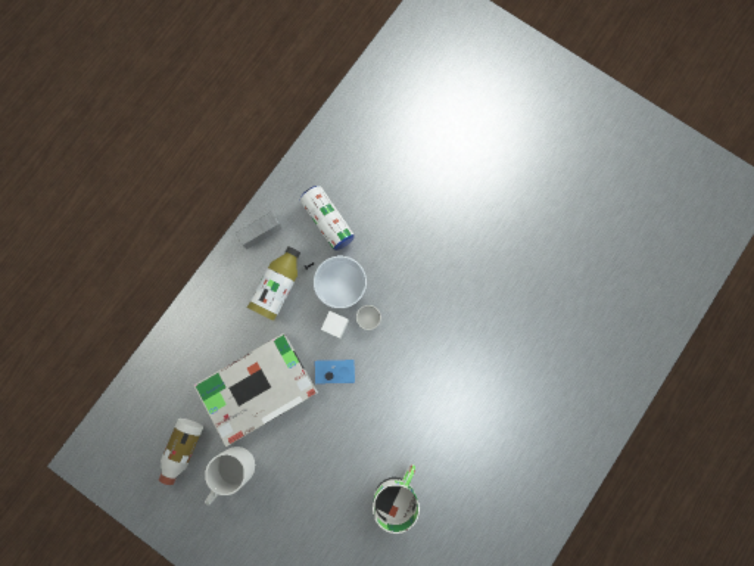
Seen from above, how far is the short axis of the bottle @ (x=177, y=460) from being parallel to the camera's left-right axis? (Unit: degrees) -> 19
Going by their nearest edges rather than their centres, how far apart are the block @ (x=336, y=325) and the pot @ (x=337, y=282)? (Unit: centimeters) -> 0.9
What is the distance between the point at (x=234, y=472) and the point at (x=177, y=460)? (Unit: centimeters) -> 11.3
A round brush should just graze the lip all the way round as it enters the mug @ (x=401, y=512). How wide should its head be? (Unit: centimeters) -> 8.3
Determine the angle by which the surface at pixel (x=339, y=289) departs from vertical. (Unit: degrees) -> 90
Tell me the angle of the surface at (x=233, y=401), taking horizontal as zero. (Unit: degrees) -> 0
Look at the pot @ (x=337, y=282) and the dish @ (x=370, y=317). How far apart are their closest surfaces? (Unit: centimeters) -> 1.4
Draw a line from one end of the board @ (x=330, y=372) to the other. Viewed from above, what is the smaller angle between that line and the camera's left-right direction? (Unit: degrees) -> 1
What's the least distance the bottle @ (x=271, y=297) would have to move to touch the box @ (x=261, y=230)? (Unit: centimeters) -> 4.8
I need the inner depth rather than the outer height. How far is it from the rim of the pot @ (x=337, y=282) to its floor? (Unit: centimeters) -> 4.0
